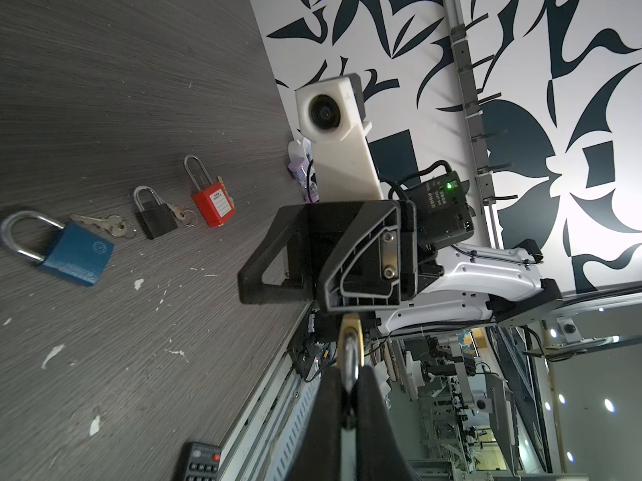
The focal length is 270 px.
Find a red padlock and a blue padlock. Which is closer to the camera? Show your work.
Red padlock: pixel (212, 199), depth ≈ 34.7 cm
Blue padlock: pixel (78, 253), depth ≈ 20.7 cm
Depths: 20.7 < 34.7
Answer: blue padlock
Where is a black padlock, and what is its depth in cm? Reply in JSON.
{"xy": [158, 221], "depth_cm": 27.9}
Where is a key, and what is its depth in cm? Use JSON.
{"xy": [112, 223], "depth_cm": 24.7}
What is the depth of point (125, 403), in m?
0.23
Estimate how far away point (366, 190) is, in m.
0.19
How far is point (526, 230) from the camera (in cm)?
72.0
